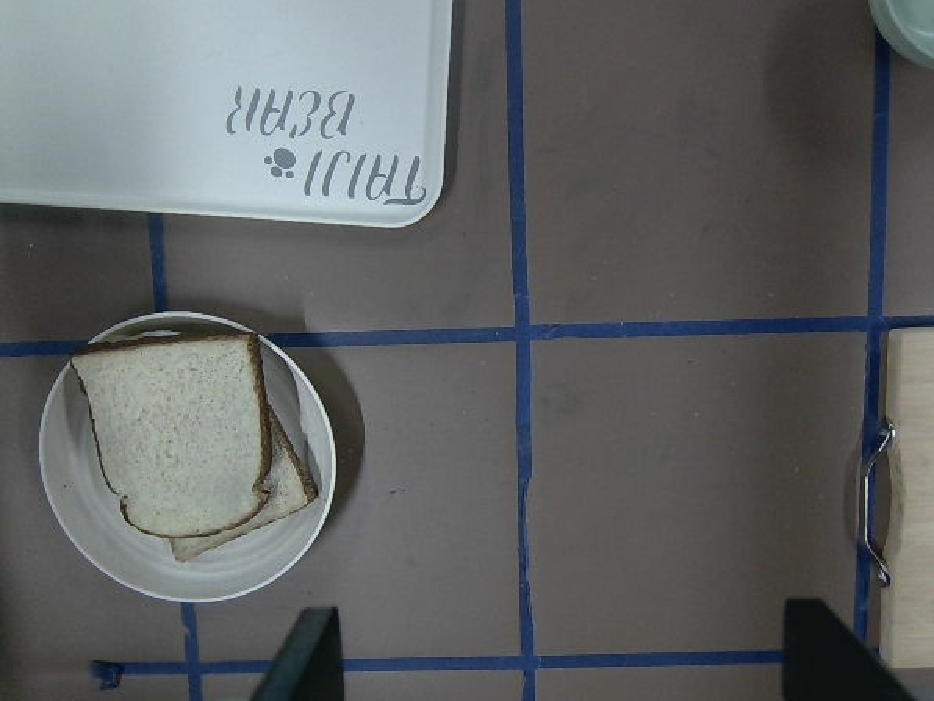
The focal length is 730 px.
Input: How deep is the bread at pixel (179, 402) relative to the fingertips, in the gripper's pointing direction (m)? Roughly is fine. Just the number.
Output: 0.30
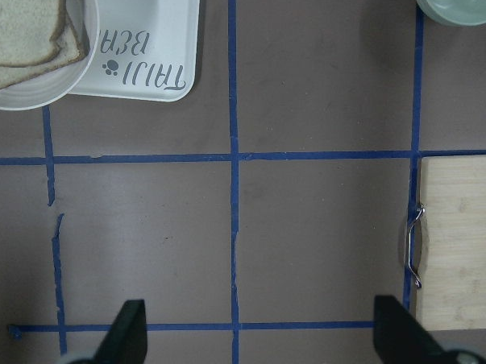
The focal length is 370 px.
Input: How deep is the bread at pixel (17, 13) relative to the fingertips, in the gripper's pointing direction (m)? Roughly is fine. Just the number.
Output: 0.27
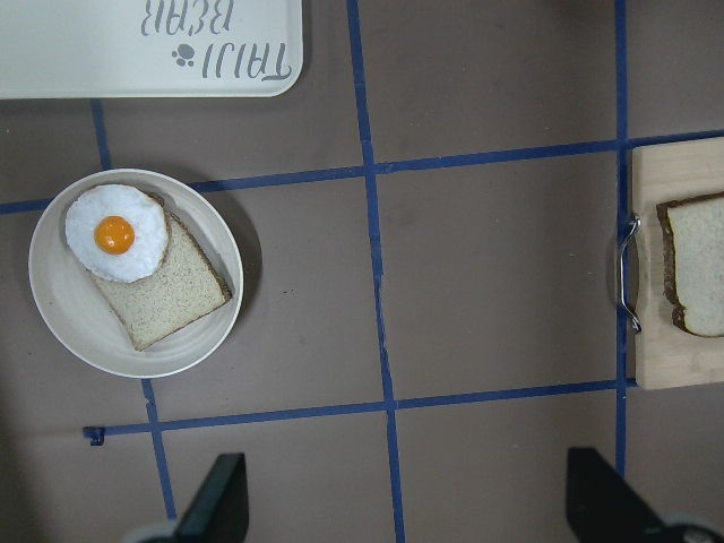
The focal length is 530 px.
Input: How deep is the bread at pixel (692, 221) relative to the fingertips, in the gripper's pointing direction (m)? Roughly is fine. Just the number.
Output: 0.33
